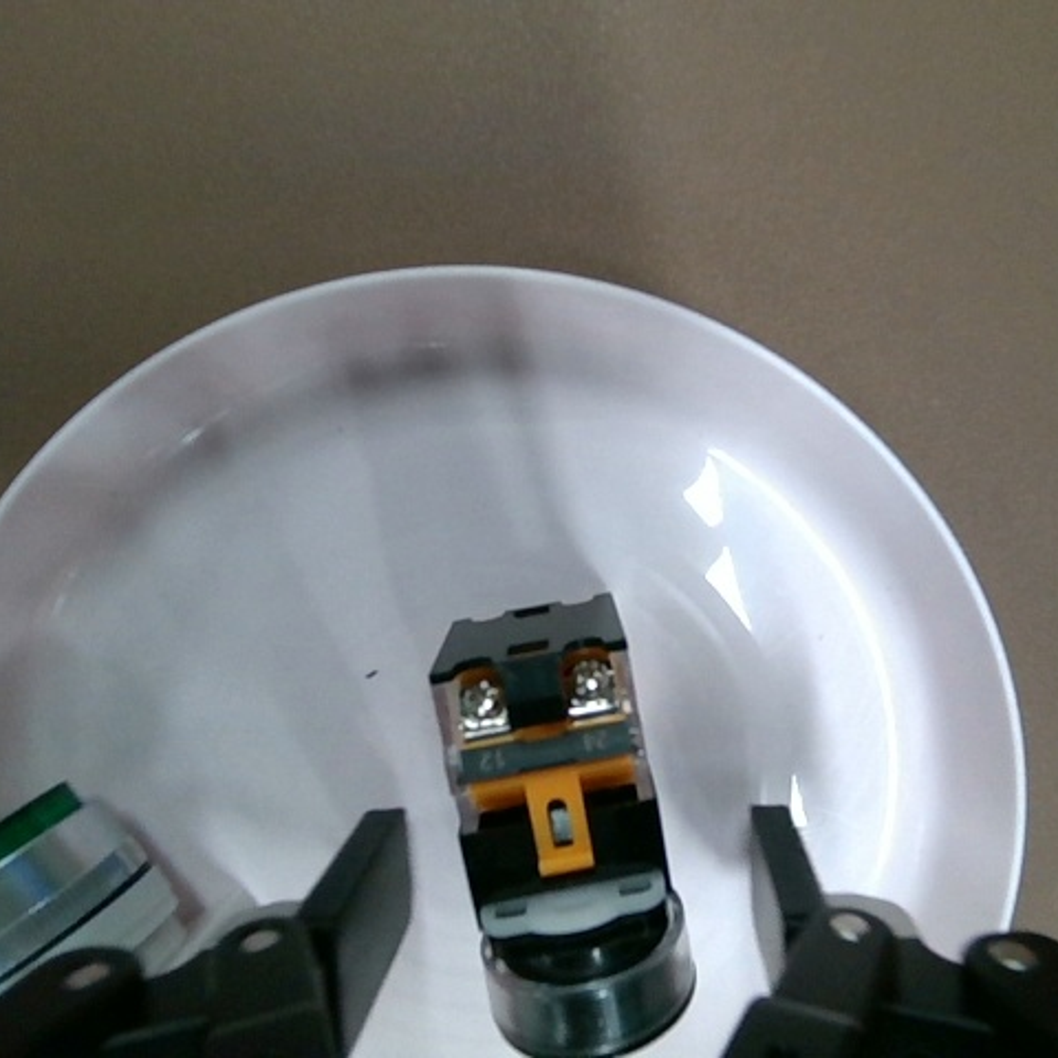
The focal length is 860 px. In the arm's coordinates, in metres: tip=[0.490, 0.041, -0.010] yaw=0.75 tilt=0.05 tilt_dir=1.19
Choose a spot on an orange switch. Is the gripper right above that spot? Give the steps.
Orange switch: at (552, 794)
Where the gripper would land: (577, 843)
Error right in the picture ≈ -0.002 m
Error up in the picture ≈ 0.025 m
Picture right, in the arm's axes = (cos(yaw), sin(yaw)) = (cos(0.75), sin(0.75)) = (0.732, 0.682)
Picture up, in the arm's axes = (-sin(yaw), cos(yaw)) = (-0.682, 0.732)
Move = error right · picture right + error up · picture up = -0.002 · (0.732, 0.682) + 0.025 · (-0.682, 0.732) = (-0.019, 0.017) m
Target = tip + move = (0.490, 0.041) + (-0.019, 0.017) = (0.471, 0.058) m
Length of the move = √((-0.019)² + 0.017²) = 0.025 m
Lined up (within 0.02 m)? 0.025 ≥ 0.02, so no
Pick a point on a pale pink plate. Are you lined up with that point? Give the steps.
Pale pink plate: at (893, 508)
Where the gripper would land: (577, 843)
Error right in the picture ≈ 0.055 m
Error up in the picture ≈ 0.065 m
Picture right, in the arm's axes = (cos(yaw), sin(yaw)) = (cos(0.75), sin(0.75)) = (0.732, 0.682)
Picture up, in the arm's axes = (-sin(yaw), cos(yaw)) = (-0.682, 0.732)
Move = error right · picture right + error up · picture up = 0.055 · (0.732, 0.682) + 0.065 · (-0.682, 0.732) = (-0.004, 0.085) m
Target = tip + move = (0.490, 0.041) + (-0.004, 0.085) = (0.486, 0.126) m
Length of the move = √((-0.004)² + 0.085²) = 0.085 m
Lined up (within 0.02 m)? 0.085 ≥ 0.02, so no
